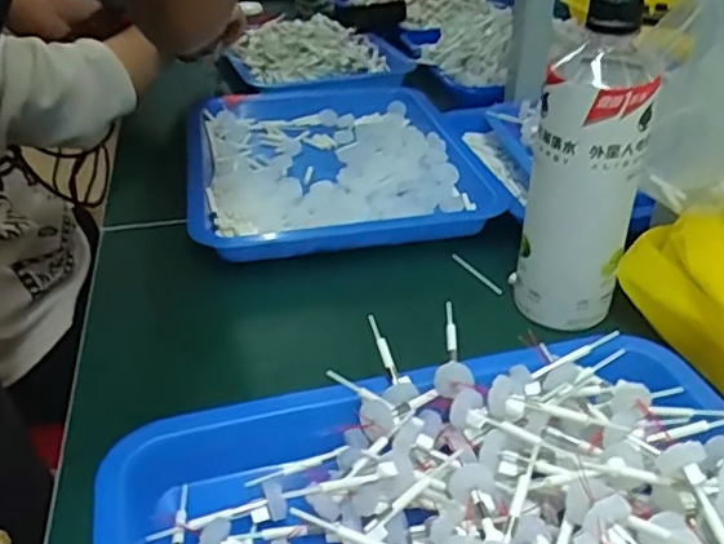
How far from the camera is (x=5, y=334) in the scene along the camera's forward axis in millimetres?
772

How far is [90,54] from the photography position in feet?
2.345

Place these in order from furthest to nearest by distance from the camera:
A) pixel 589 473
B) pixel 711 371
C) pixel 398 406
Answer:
1. pixel 711 371
2. pixel 398 406
3. pixel 589 473

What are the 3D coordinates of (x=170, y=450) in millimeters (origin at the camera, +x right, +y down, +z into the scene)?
(-100, 94, 378)

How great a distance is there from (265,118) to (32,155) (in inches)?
14.06

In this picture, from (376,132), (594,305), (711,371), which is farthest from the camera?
(376,132)

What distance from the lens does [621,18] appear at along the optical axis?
1.343 ft

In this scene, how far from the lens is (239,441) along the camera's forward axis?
1.279ft

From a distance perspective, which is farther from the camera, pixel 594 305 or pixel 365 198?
pixel 365 198

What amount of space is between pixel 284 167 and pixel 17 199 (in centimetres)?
40.0

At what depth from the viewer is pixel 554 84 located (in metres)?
0.434

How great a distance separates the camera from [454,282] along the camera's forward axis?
21.93 inches

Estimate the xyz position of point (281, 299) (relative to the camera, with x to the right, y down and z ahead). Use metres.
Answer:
(-0.060, 0.020, 0.540)

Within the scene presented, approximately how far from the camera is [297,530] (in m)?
0.352

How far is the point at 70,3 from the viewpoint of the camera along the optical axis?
2.497 ft

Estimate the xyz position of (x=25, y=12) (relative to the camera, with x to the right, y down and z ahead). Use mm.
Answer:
(-366, -282, 781)

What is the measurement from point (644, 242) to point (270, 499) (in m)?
0.318

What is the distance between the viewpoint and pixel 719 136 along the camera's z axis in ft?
1.563

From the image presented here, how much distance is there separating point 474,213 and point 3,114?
43.8cm

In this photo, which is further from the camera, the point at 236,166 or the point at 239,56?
the point at 239,56

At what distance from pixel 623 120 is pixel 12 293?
0.670 m

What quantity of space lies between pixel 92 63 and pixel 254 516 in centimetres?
52.7

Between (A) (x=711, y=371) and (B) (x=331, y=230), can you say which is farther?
(B) (x=331, y=230)
